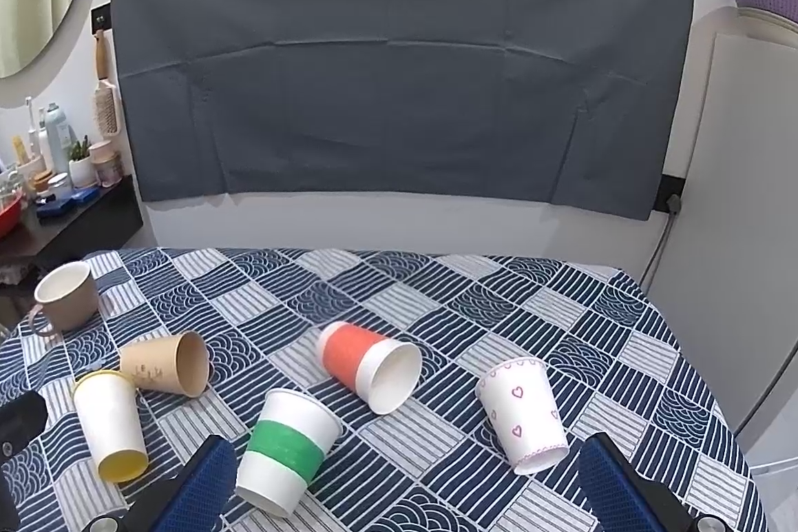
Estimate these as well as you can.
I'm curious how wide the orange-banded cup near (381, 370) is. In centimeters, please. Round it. 6 centimeters.
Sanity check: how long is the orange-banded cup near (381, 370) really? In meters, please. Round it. 0.10 meters.
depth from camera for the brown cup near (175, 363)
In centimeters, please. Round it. 37 centimeters.
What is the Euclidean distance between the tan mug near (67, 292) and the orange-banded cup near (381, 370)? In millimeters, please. 439 millimeters.
